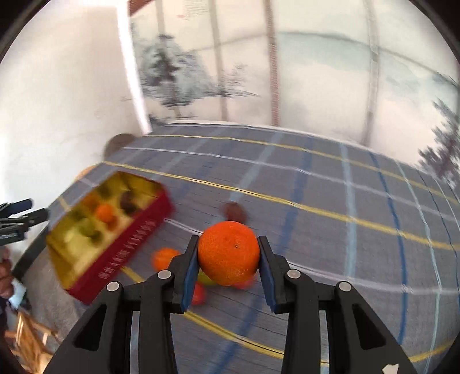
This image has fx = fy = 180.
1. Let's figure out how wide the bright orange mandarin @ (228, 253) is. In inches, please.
1.4 inches.
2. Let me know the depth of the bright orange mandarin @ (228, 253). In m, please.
0.095 meters.
